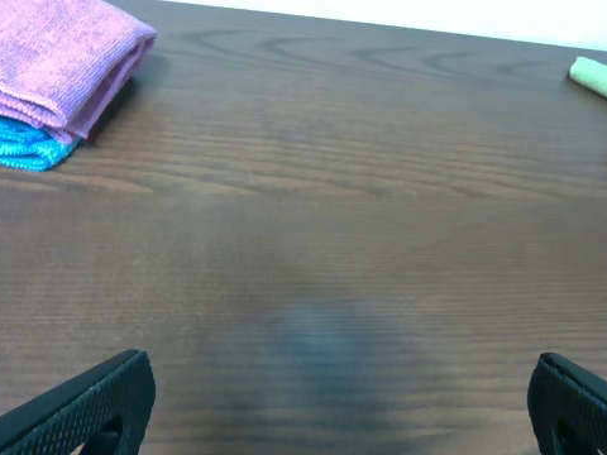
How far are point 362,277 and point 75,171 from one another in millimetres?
222

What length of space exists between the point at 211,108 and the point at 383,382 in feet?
0.936

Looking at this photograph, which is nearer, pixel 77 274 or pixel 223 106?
pixel 77 274

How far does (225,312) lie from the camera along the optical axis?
0.246m

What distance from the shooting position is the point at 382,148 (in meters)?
0.372

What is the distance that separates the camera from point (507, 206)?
33.5cm

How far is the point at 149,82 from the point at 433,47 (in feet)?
1.195

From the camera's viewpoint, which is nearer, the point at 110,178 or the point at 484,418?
the point at 484,418

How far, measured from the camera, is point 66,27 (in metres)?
0.327

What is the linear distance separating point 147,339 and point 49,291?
2.61 inches

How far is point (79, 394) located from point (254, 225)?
8.73 inches

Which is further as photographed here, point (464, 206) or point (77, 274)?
point (464, 206)

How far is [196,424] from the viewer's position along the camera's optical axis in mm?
204

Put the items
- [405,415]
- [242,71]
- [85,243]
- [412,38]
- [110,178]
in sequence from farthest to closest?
[412,38]
[242,71]
[110,178]
[85,243]
[405,415]

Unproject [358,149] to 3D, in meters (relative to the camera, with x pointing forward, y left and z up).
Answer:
(0.367, -0.050, 0.070)

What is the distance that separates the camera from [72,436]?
2.85 inches

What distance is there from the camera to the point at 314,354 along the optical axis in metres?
0.232

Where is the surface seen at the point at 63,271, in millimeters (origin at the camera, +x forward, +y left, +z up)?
(255, 142, -26)

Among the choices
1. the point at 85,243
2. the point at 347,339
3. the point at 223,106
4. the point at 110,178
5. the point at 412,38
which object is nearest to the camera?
the point at 347,339

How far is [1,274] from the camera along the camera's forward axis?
25.0 cm

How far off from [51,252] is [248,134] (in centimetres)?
17.5

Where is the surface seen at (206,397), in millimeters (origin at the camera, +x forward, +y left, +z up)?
(212, 49, -86)

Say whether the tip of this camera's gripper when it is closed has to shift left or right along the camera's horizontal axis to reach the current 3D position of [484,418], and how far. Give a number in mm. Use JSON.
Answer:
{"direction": "right", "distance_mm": 92}

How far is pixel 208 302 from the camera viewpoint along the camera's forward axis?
0.818 feet

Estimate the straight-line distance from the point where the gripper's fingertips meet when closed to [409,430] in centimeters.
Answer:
14.3

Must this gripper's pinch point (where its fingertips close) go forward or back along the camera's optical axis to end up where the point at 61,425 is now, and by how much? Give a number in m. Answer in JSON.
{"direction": "back", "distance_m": 0.025}

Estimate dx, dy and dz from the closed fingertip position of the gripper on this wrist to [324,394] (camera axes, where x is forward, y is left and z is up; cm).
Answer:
(12.3, -0.4, -5.5)
